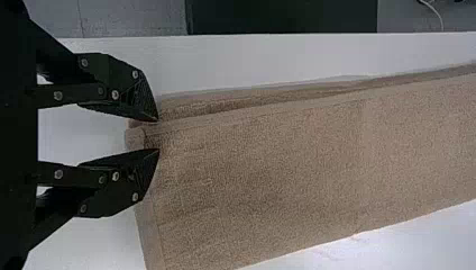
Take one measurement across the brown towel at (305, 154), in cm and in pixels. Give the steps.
Physical size ≈ 16.8 cm
Edge pixels: (299, 87), (315, 244)
Size in pixels = √((315 - 299)² + (244 - 87)²) = 158 px
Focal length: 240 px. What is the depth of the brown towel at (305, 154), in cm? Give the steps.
Depth = focal length × physical size / size in pixels = 240 × 16.8 / 158 = 25.5 cm
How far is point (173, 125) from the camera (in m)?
0.209
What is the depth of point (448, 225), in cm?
32.7
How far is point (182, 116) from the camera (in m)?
0.213
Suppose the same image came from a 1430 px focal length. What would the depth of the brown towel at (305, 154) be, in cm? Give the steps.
Depth = focal length × physical size / size in pixels = 1430 × 16.8 / 158 = 152.1 cm
